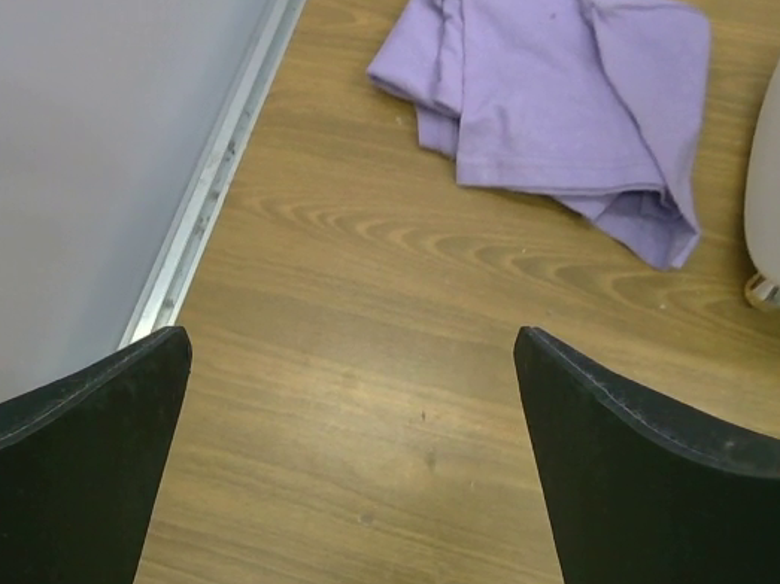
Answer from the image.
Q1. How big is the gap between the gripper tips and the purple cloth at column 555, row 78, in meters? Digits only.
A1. 0.292

